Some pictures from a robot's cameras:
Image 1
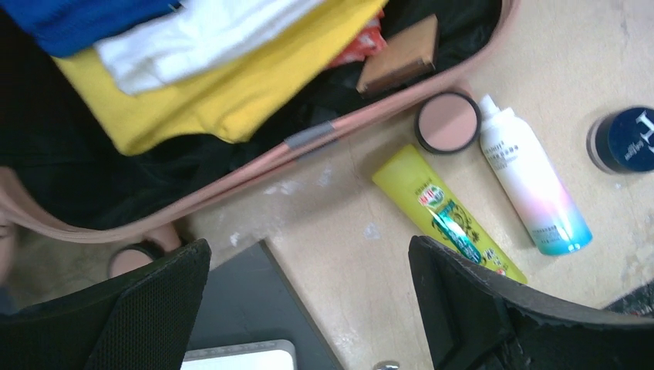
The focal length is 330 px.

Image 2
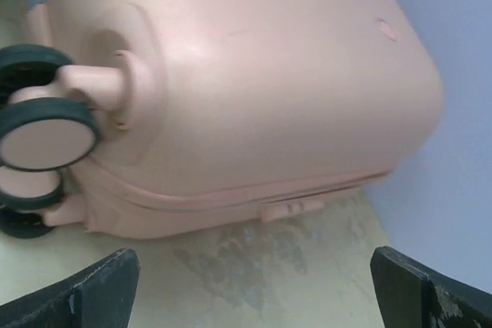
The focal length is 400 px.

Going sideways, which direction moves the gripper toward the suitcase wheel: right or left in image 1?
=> right
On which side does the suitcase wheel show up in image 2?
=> left
